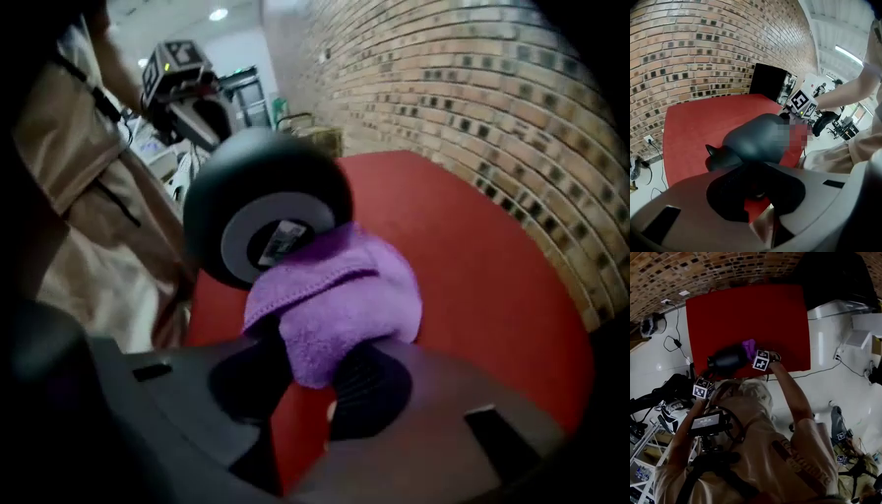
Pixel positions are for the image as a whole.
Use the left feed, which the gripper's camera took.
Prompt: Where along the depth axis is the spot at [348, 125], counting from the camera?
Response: 106.3 centimetres.

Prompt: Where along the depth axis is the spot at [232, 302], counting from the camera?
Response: 16.1 centimetres.

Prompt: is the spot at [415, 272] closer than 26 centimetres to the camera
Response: Yes.

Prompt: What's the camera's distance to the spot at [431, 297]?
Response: 13.0 centimetres.

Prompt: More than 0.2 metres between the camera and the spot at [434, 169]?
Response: Yes.

